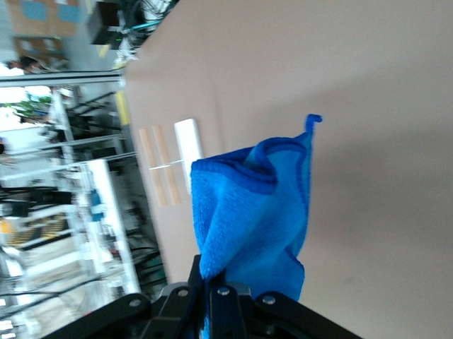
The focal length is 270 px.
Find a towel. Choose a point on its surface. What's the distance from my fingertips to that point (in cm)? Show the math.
Where the fingertips would meet: at (210, 270), depth ≈ 16.4 cm
Towel: at (255, 212), depth ≈ 13.4 cm
Ahead = object depth - fingertip depth = 13.4 - 16.4 = -3.0 cm
Right of the fingertips ≈ 2.4 cm
Down from the fingertips ≈ -3.9 cm
Total distance = √(ahead² + right² + down²) = √((-3.0)² + 2.4² + (-3.9)²) = 5.5 cm
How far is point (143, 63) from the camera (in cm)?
101.8
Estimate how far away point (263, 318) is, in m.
0.105
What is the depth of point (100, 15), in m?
1.092
